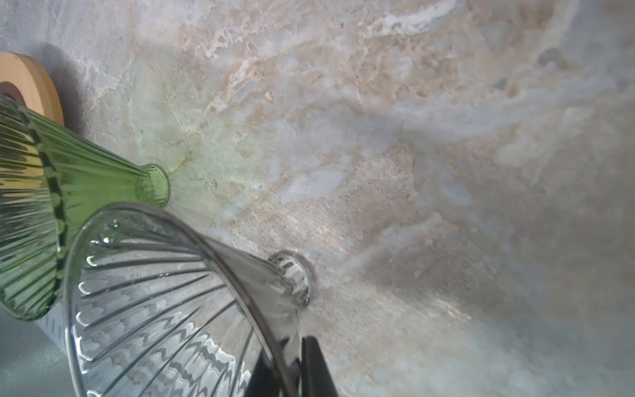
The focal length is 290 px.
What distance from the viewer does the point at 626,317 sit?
0.374 ft

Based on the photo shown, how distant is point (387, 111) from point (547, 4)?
0.061 meters

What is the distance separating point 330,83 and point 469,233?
87 millimetres

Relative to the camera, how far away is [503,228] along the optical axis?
0.122 m

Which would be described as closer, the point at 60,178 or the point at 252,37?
the point at 60,178

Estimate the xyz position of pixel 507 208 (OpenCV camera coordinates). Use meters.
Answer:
(0.074, 0.003, 0.120)

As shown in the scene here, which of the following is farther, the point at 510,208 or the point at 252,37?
the point at 252,37

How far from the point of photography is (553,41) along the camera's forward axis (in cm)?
10.7

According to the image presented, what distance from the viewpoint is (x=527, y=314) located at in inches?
4.89

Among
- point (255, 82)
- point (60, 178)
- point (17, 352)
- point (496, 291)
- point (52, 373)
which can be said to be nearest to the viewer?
point (60, 178)

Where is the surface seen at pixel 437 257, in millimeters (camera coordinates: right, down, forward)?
(52, 24, 132)

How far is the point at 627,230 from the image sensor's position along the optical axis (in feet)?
0.360

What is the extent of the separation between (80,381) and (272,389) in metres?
0.100

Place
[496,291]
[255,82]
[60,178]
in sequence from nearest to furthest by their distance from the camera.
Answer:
[60,178], [496,291], [255,82]

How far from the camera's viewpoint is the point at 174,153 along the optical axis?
0.176 meters

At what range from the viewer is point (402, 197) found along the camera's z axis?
0.133 metres

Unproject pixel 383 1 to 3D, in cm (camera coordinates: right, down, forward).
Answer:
(2.7, -7.8, 12.2)

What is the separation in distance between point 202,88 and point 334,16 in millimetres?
83

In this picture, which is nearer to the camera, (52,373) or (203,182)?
(203,182)

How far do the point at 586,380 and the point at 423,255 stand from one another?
0.228ft

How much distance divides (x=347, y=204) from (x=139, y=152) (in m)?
0.149

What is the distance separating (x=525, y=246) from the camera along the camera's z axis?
0.120 m

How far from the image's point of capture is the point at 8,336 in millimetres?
308
